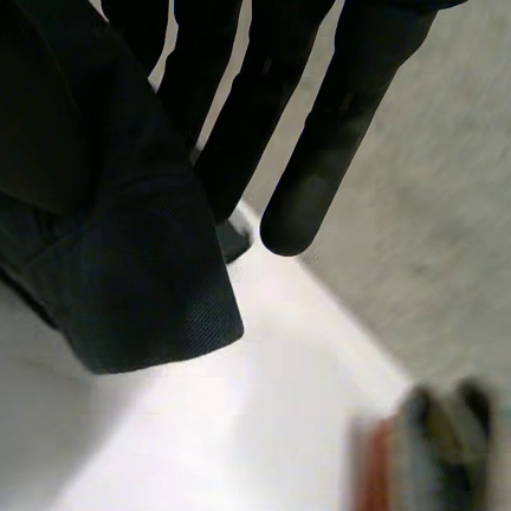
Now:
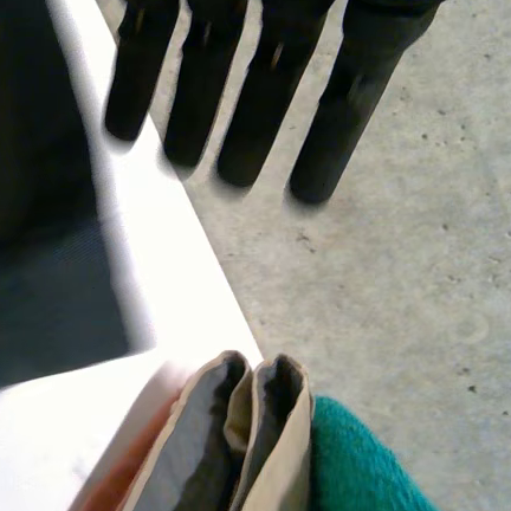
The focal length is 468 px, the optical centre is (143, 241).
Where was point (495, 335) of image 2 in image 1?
out of view
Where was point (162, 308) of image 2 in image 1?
[330, 365]
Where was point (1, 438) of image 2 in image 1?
[284, 488]
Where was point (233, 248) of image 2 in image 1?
[359, 297]
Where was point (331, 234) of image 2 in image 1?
[448, 259]
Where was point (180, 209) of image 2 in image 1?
[302, 277]
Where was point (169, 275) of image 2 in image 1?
[322, 336]
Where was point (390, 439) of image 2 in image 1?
out of view
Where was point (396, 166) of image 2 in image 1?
[486, 183]
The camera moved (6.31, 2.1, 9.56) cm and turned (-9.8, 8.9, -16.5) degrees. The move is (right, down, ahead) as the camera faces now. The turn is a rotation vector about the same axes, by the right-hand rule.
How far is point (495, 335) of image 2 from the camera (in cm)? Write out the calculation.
Match in image 1: out of view, so can't triangulate
Depth by eye ≈ 50.5 cm
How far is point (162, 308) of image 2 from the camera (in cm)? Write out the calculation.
Match in image 1: (330, 365)
Lens distortion: small
With the camera's turn undone = (330, 365) rotated by (9.8, -8.9, 16.5) degrees = (218, 314)
Parallax in x = 218 - 162 = 56 px
Pixels from centre = 218 - 143 = 75 px
Depth = (focal length × move right - pixels from centre × move ahead) / parallax = (468 × 6.31 - 75 × 9.56) / 56 = (2953.08 - 717) / 56 = 2236.08 / 56 = 39.9 cm
